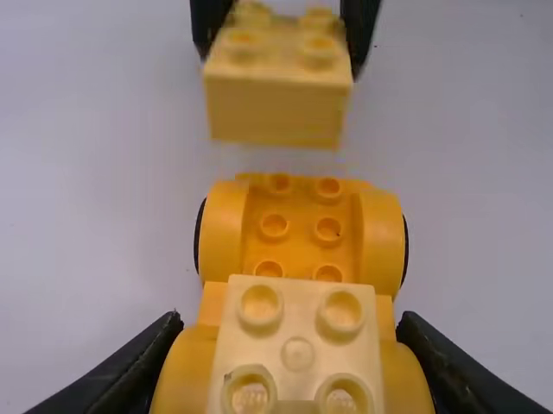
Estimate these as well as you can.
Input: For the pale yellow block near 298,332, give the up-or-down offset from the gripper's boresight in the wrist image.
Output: A correction of 2.2 cm up.
